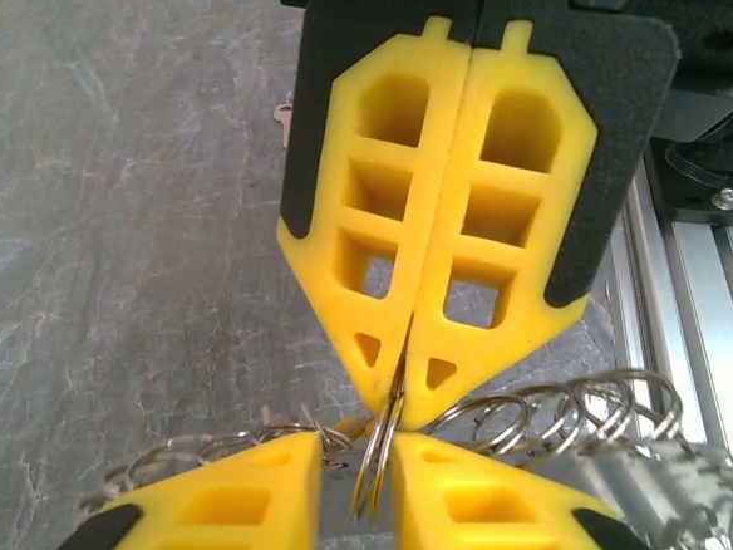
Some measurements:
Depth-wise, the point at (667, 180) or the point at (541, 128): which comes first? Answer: point at (541, 128)
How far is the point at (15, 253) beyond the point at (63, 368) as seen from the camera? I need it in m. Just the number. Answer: 0.051
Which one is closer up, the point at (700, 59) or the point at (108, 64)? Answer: point at (700, 59)
